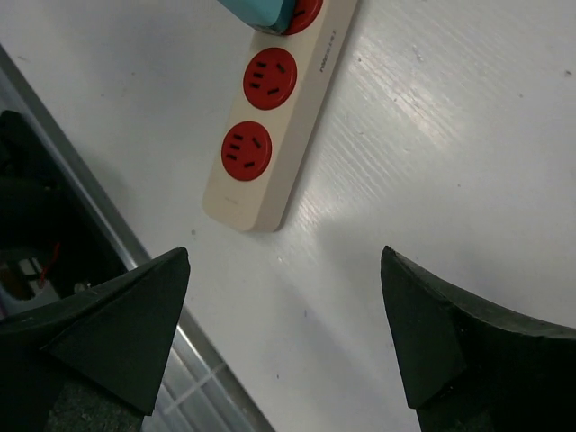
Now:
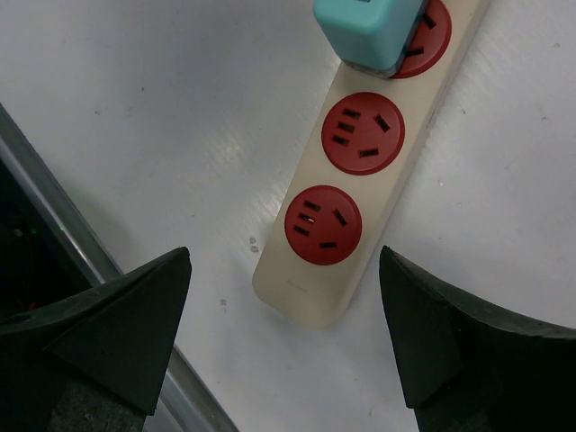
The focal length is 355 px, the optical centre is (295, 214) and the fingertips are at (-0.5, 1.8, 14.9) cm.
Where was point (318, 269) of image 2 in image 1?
[243, 185]
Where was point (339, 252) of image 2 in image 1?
[257, 169]
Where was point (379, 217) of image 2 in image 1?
[283, 138]
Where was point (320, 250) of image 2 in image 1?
[244, 169]
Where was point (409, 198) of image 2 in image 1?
[322, 133]
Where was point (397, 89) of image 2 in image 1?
[291, 42]
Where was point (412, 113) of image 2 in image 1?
[302, 58]
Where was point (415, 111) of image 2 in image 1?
[303, 56]
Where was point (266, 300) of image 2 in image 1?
[213, 216]
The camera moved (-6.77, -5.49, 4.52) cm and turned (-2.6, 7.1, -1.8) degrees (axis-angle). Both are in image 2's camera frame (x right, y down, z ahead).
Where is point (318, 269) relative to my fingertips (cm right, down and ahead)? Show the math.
Same point in image 1: (243, 185)
Lens distortion: small
Corrected for the turn = (243, 185) rotated by (2.6, -7.1, 1.8) degrees = (198, 165)
Parallax in x = 198 − 318 = -120 px
Pixels from centre = 198 − 295 = -97 px
Depth = (focal length × move right − pixels from centre × move ahead) / parallax = (355 × (-6.77) − (-97) × 4.52) / (-120) = (-2403.35 − (-438.44)) / (-120) = -1964.91 / (-120) = 16.4 cm
Right of the camera = (x − centre x) × depth / focal length = (318 − 295) × 16.4 / 355 = 1.1 cm
Down from the camera = (y − centre y) × depth / focal length = (269 − 214) × 16.4 / 355 = 2.5 cm
From the fingertips = (right, down, depth) − fingertips = (1.1, 2.5, 16.4) − (-0.5, 1.8, 14.9) = (1.6, 0.7, 1.5) cm
If I closed now, would that point be between the fingertips? maybe
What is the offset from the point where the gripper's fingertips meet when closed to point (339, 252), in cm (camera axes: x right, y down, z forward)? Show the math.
Same point in image 1: (257, 169)
Lens distortion: small
Corrected for the turn = (257, 169) rotated by (2.6, -7.1, 1.8) degrees = (213, 149)
Parallax in x = 213 − 339 = -126 px
Pixels from centre = 213 − 295 = -82 px
Depth = (focal length × move right − pixels from centre × move ahead) / parallax = (355 × (-6.77) − (-82) × 4.52) / (-126) = (-2403.35 − (-370.64)) / (-126) = -2032.71 / (-126) = 16.1 cm
Right of the camera = (x − centre x) × depth / focal length = (339 − 295) × 16.1 / 355 = 2.0 cm
Down from the camera = (y − centre y) × depth / focal length = (252 − 214) × 16.1 / 355 = 1.7 cm
From the fingertips = (right, down, depth) − fingertips = (2.0, 1.7, 16.1) − (-0.5, 1.8, 14.9) = (2.5, -0.1, 1.2) cm
If I closed now, would that point be between the fingertips? maybe
